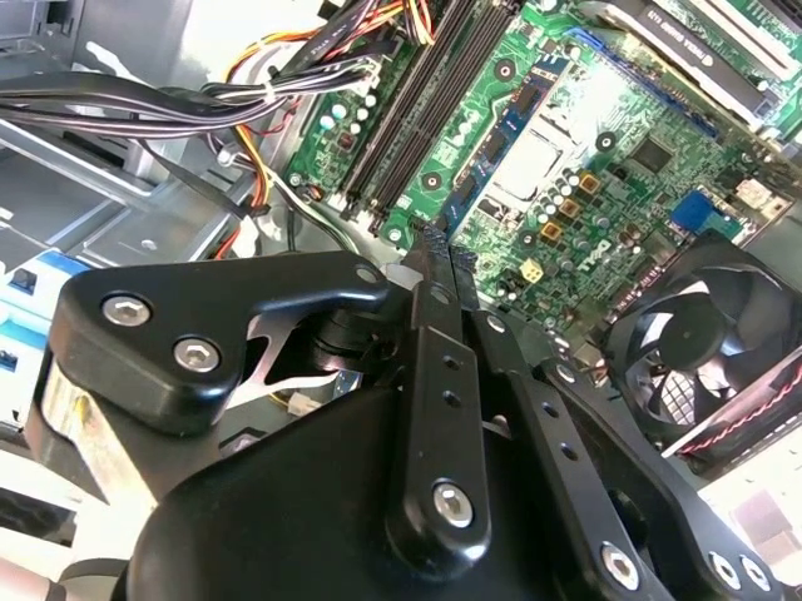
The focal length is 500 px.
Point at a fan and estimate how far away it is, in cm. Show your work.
Location: (702, 337)
Edges: (630, 409), (768, 271)
Size in pixels = √((768 − 630)² + (409 − 271)²) = 195 px
Actual size ≈ 9.4 cm
Depth = focal length × actual size ÷ size in pixels = 500 × 9.4 ÷ 195 = 24.1 cm
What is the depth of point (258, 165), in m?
0.279
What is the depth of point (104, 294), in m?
0.075
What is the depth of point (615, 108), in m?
0.281
